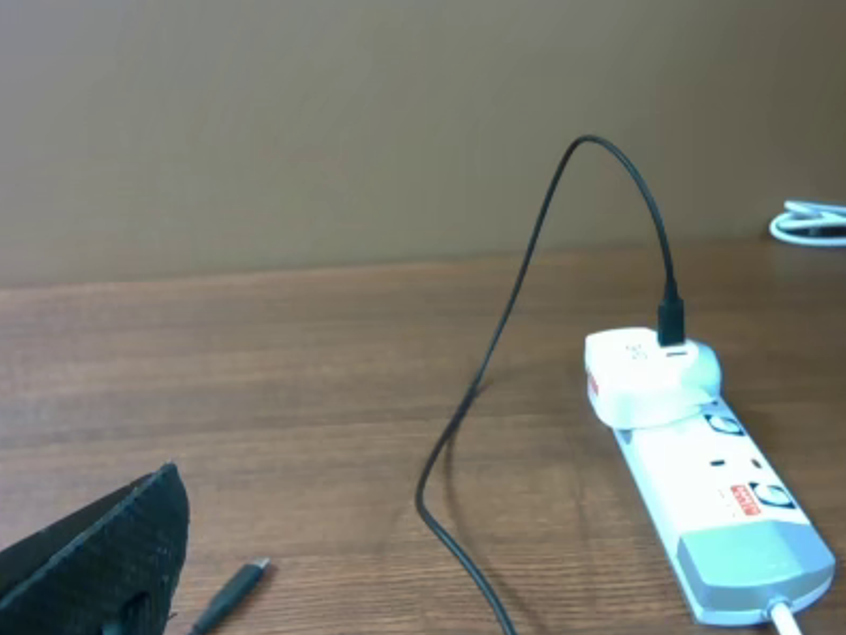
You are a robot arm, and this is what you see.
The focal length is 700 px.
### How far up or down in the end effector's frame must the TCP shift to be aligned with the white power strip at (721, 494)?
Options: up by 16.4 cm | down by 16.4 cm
down by 16.4 cm

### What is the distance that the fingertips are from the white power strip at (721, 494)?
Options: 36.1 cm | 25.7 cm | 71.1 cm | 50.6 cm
25.7 cm

